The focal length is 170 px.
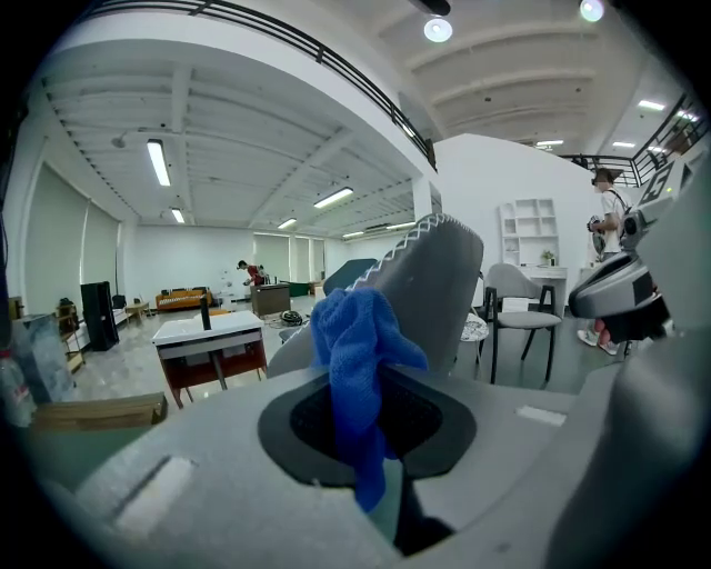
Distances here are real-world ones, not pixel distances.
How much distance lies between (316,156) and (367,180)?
53.51 inches

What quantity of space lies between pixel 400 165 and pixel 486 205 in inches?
74.14

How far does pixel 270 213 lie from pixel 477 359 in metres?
5.817

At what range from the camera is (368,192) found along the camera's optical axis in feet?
12.693

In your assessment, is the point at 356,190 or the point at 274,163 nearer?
the point at 274,163

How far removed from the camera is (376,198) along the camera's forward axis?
392.1 cm

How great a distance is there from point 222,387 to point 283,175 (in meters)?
3.406

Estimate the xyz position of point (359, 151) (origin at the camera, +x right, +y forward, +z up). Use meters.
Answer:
(0.009, 2.290, 2.064)

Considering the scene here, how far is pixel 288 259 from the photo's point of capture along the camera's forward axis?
5746mm

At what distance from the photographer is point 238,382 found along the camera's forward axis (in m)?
1.195

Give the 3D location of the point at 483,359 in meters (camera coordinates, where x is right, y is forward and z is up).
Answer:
(1.099, 1.203, -0.691)

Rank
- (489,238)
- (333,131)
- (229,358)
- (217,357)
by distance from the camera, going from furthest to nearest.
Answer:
(489,238) → (333,131) → (229,358) → (217,357)

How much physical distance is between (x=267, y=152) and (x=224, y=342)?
2.691 m

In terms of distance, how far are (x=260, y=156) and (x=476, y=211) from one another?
157.12 inches

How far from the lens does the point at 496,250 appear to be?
8.521 feet

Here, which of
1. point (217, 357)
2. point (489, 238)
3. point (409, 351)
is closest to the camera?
point (409, 351)

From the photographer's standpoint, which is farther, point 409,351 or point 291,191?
point 291,191

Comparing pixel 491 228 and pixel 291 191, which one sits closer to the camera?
pixel 491 228

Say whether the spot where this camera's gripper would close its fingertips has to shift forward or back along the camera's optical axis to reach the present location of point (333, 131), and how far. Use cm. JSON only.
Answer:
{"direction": "forward", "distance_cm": 170.1}

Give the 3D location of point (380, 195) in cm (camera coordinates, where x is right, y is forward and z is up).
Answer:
(52.5, 380.1, 209.3)

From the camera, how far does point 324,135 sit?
1.859 meters

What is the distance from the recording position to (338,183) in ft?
10.580

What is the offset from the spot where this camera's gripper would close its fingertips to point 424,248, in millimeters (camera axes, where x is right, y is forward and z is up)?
(41, 9, 78)

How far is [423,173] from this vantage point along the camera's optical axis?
2.533 metres

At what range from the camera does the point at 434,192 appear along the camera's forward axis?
3230 millimetres

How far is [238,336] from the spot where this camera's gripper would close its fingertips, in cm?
100.8

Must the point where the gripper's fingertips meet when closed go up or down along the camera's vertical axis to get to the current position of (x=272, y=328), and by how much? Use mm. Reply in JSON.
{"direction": "down", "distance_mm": 842}
